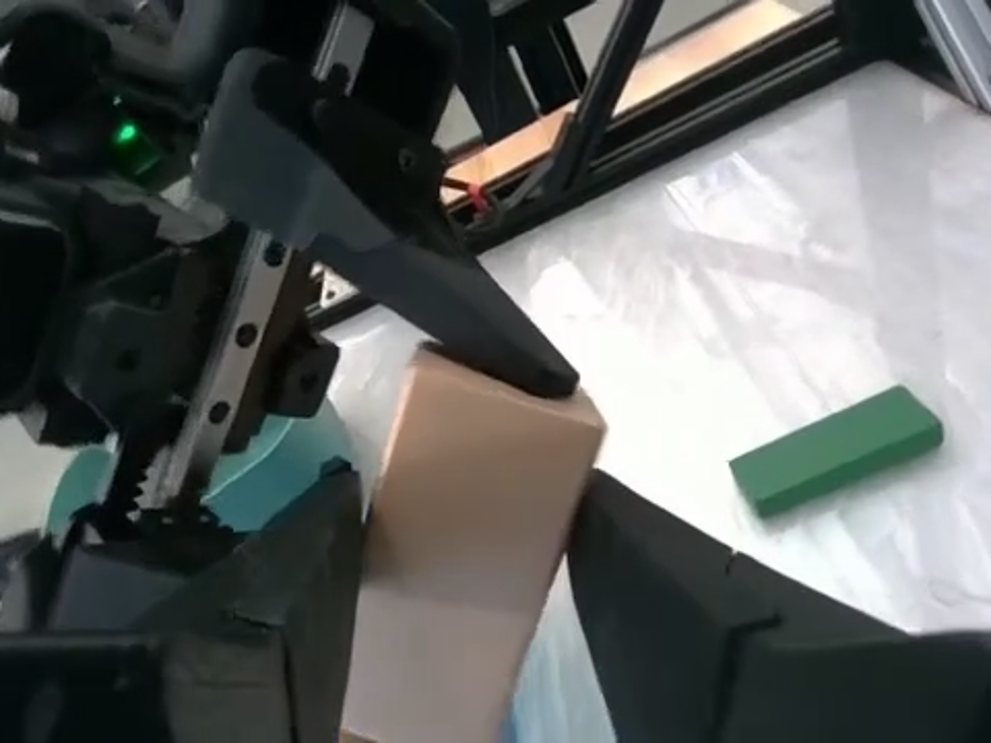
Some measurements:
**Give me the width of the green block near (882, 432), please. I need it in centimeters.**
That'd be about 2.7 centimeters.

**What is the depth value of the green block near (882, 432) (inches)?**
The camera is 10.6 inches from the green block near (882, 432).

